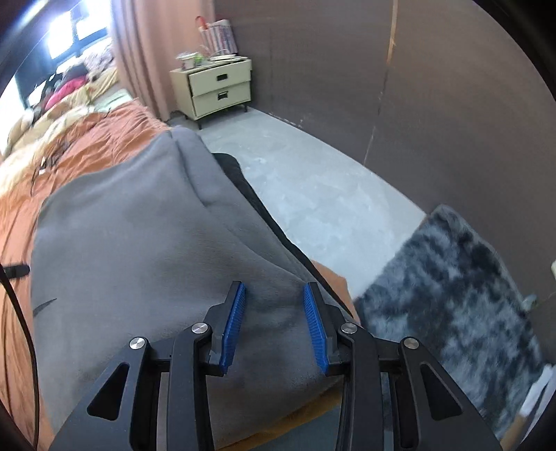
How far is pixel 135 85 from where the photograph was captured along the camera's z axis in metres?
1.12

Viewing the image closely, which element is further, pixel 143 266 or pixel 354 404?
pixel 143 266

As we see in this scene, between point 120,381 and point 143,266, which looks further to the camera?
point 143,266

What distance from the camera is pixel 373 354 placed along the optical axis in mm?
67

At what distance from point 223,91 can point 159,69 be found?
553 millimetres

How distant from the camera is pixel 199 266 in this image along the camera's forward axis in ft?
0.46

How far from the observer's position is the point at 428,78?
0.60 metres

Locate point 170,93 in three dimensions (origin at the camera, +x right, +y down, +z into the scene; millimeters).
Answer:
(-805, -1056, 1277)

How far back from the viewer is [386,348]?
7.2cm

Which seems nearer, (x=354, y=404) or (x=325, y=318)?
(x=354, y=404)

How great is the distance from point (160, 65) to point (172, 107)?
391mm

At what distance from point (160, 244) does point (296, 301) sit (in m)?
0.10

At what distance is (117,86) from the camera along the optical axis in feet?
3.40

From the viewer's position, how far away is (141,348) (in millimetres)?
67

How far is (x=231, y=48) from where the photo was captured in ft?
3.85

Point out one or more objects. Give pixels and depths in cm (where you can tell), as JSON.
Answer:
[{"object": "shaggy dark rug", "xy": [452, 284]}, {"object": "garment", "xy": [139, 250], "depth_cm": 14.4}, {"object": "cream nightstand", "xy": [215, 87], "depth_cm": 117.5}]

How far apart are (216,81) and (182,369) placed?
60.74 inches

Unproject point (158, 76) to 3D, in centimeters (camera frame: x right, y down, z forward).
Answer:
(-85.0, -113.0, 112.0)
